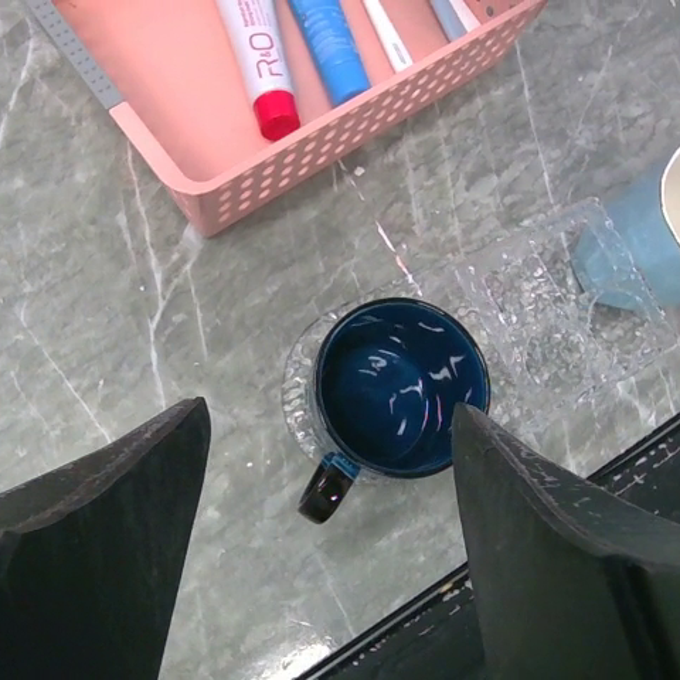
Query: What's the approach distance from the fingertips to the tray at (548, 305) in centimetres? Number only.
Result: 20.7
Query: What is the depth gap between the gripper fingertips and the dark blue mug at (400, 383), along the approach direction only in centimetres? Number only.
Result: 13.6
Query: what's the side-to-side gap from the fingers to the dark blue mug at (400, 383)
Give it in centimetres.
Result: 3.3 right
Query: Sideways distance, fingertips to the tray at (548, 305) in centimetres?
Result: 13.8 right
